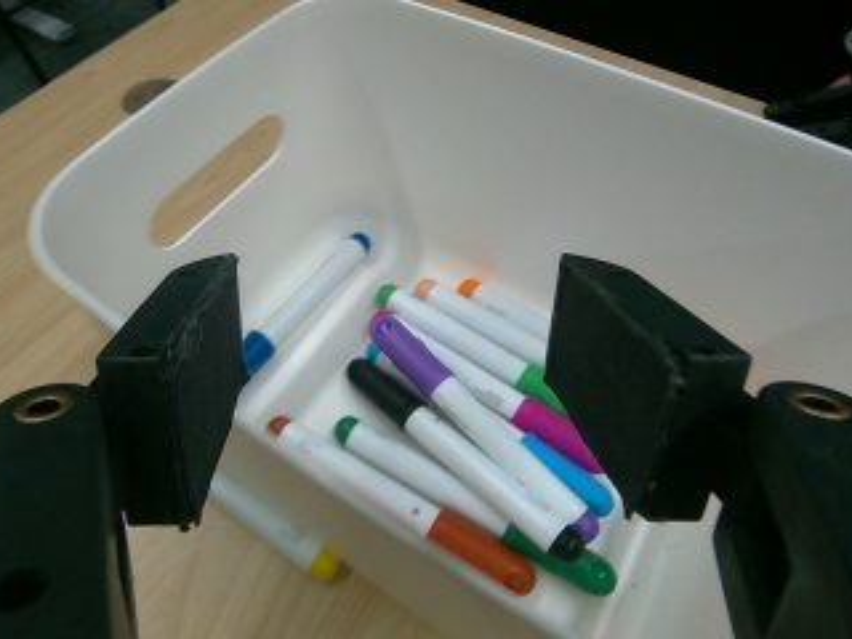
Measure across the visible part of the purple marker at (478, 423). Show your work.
Physical size ≈ 13.8 cm
Edge pixels: (373, 318), (593, 539)
Size in pixels = √((593 - 373)² + (539 - 318)²) = 312 px
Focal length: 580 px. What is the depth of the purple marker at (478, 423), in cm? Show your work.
Depth = focal length · physical size / size in pixels = 580 · 13.8 / 312 = 25.7 cm
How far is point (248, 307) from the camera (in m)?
0.303
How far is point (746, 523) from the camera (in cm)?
7.3
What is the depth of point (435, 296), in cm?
31.0
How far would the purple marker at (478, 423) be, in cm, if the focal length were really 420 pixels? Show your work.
Depth = focal length · physical size / size in pixels = 420 · 13.8 / 312 = 18.6 cm
